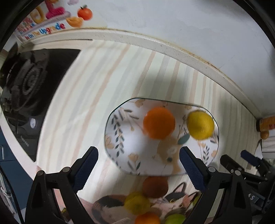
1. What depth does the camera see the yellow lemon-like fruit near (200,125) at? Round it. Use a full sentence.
Relative to the camera, the yellow lemon-like fruit near (200,125) sits at a depth of 18cm.
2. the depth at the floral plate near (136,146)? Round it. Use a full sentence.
The distance from the camera to the floral plate near (136,146) is 22cm.
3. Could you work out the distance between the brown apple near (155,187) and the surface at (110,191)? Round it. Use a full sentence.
The straight-line distance between the brown apple near (155,187) and the surface at (110,191) is 12cm.
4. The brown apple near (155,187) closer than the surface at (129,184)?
yes
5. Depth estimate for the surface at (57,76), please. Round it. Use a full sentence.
The range from the camera to the surface at (57,76) is 24cm.
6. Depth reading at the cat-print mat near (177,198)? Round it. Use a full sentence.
In camera coordinates, the cat-print mat near (177,198) has a depth of 21cm.
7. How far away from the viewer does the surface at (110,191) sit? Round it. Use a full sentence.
The surface at (110,191) sits 20cm from the camera.
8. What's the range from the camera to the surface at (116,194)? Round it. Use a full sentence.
The range from the camera to the surface at (116,194) is 20cm.
